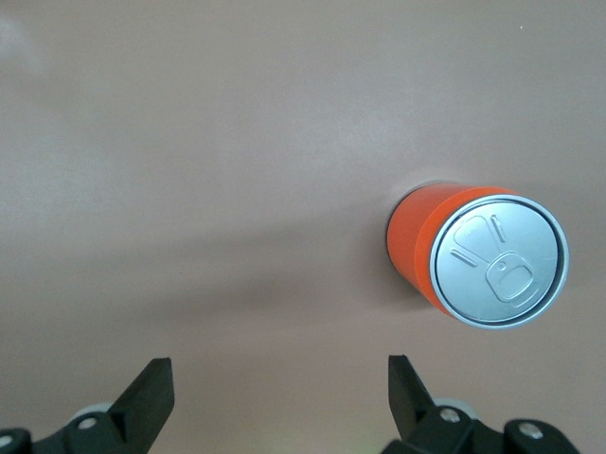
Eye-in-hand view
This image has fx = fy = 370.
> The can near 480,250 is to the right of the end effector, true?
Yep.
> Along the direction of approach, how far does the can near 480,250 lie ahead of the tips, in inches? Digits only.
10.6
